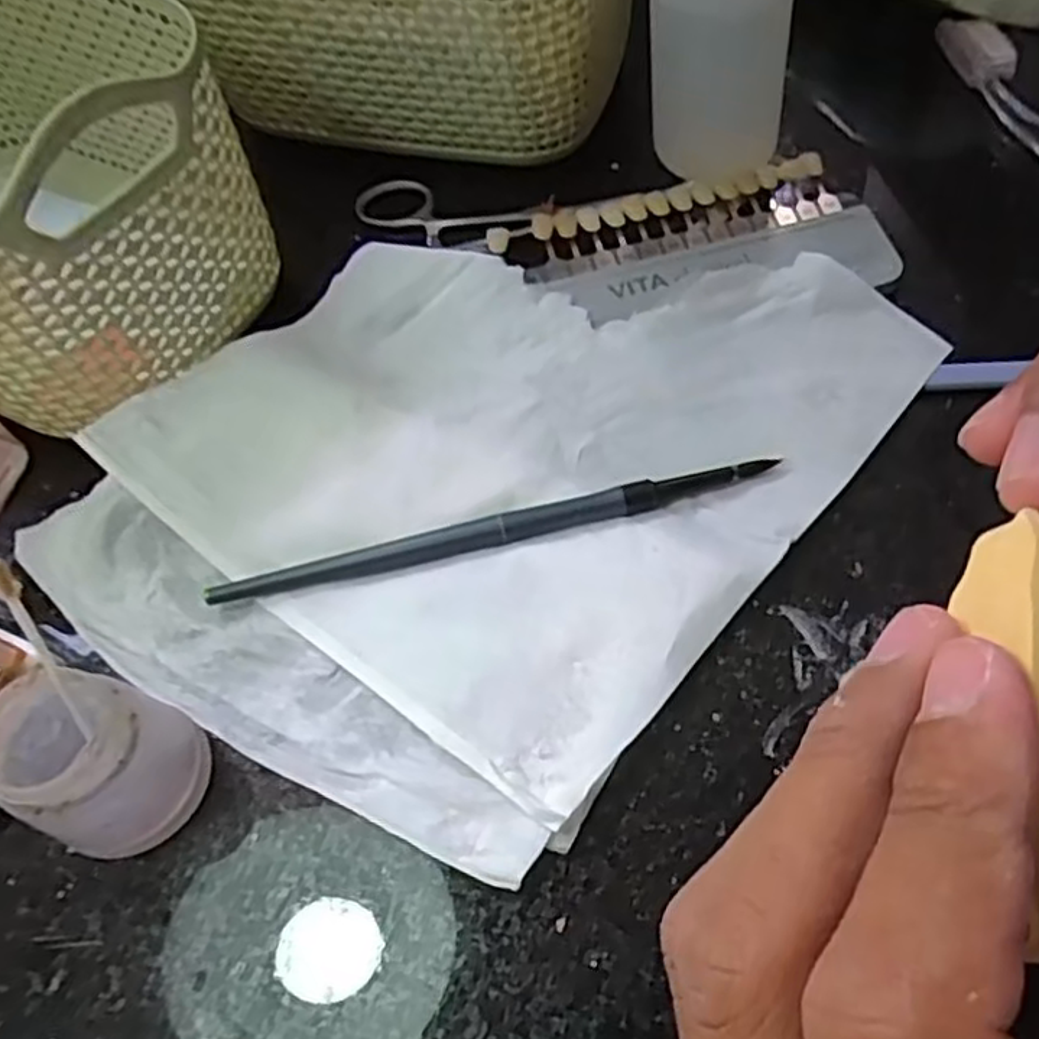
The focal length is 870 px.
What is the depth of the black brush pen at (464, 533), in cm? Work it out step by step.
Edge pixels: (205, 601), (780, 465)
Actual size across the line of sight ≈ 17.1 cm
Apparent size = sqrt((780 - 205)^2 + (601 - 465)^2) = 591 px
Depth = focal length * actual size / apparent size = 870 * 17.1 / 591 = 25.2 cm
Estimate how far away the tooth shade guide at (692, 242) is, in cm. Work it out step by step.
Edge pixels: (488, 252), (870, 208)
Actual size across the line of sight ≈ 13.5 cm
Apparent size = sqrt((870 - 488)^2 + (252 - 208)^2) = 385 px
Depth = focal length * actual size / apparent size = 870 * 13.5 / 385 = 30.5 cm
